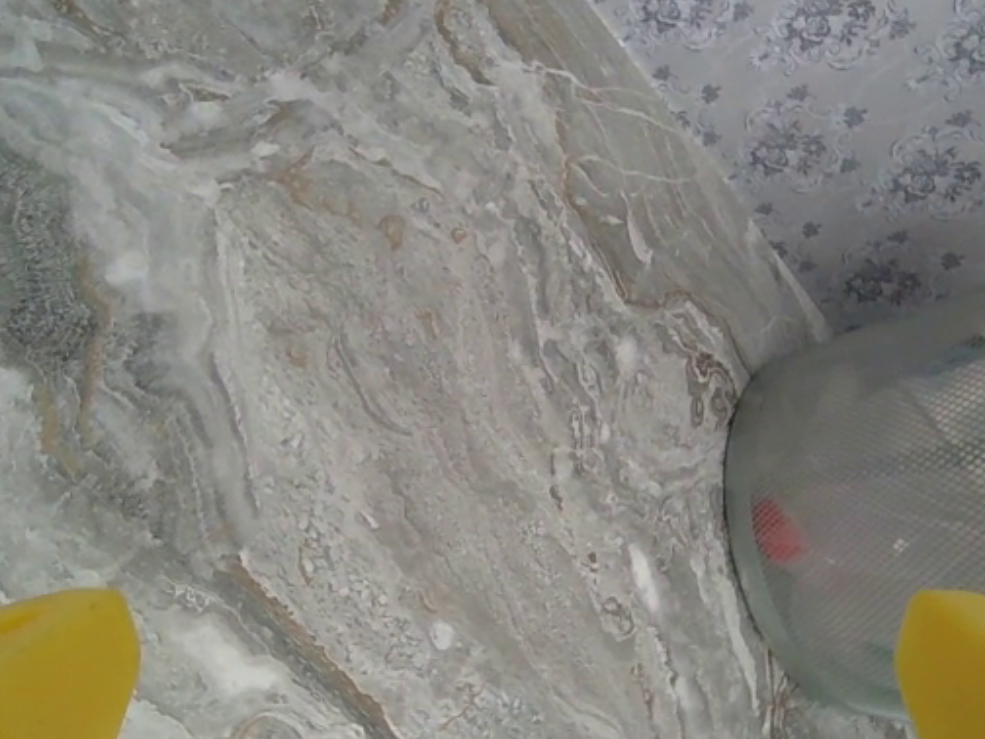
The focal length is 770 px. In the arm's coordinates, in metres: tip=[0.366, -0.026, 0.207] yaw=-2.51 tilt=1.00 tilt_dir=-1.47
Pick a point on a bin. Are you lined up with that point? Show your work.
Bin: pixel (870, 440)
Where the gripper would land if lowered straight down: (135, 633)
Gap right in the picture ~ 0.291 m
Gap up in the picture ~ 0.086 m
Picture right, in the arm's axes = (cos(yaw), sin(yaw)) = (cos(-2.51), sin(-2.51)) = (-0.807, -0.590)
Picture up, in the arm's axes = (-sin(yaw), cos(yaw)) = (0.590, -0.807)
Move = gap right * picture right + gap up * picture up = 0.291 * (-0.807, -0.590) + 0.086 * (0.590, -0.807) = (-0.184, -0.241) m
Goal = tip + move = (0.366, -0.026) + (-0.184, -0.241) = (0.182, -0.267) m
Length of the move = sqrt((-0.184)**2 + (-0.241)**2) = 0.303 m
Lined up (within 0.02 m)? 0.303 >= 0.02, so no
